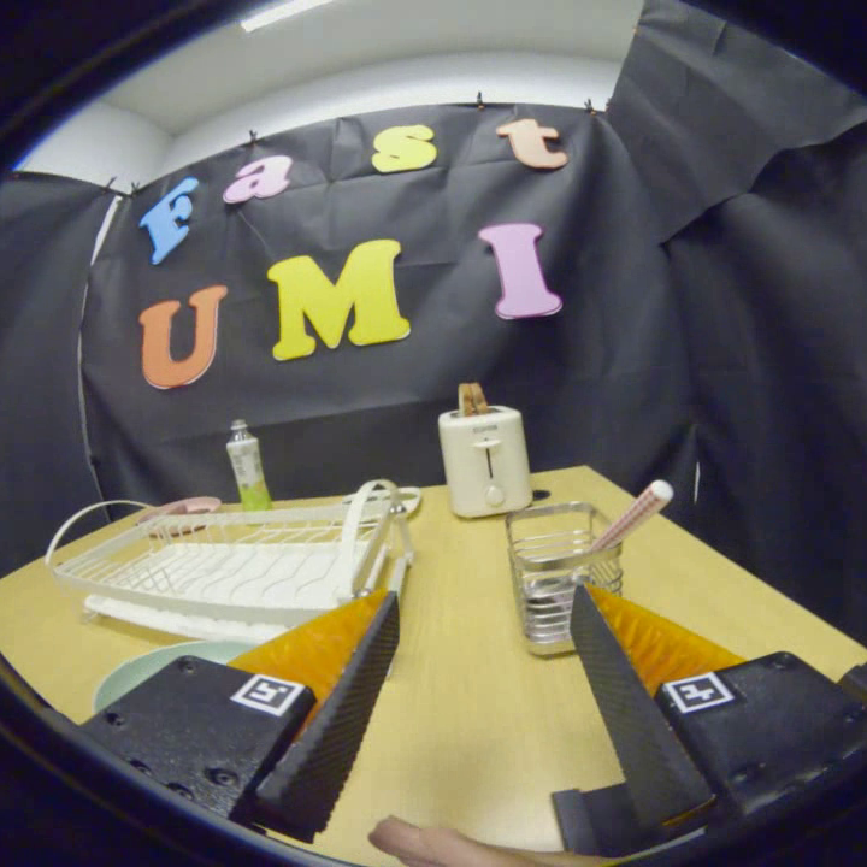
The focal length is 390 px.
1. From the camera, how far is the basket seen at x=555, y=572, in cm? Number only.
22.0
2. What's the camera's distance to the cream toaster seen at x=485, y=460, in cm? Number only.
54.0
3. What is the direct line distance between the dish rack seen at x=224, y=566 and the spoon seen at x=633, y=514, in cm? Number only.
47.2
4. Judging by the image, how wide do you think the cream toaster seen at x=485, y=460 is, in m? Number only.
0.120
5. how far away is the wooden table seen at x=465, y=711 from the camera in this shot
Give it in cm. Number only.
17.7
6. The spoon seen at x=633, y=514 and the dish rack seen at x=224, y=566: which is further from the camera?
dish rack
